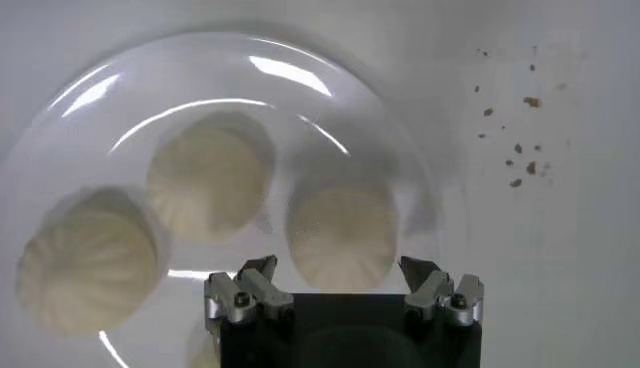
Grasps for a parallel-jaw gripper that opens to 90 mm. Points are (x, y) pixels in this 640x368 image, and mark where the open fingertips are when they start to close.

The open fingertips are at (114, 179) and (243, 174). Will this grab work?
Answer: No

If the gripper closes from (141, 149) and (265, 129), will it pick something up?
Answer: No

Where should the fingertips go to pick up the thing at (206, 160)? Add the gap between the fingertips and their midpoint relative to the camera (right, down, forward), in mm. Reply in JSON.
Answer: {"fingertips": [[142, 188], [269, 194]], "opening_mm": 90, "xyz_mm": [-86, 4, 240]}

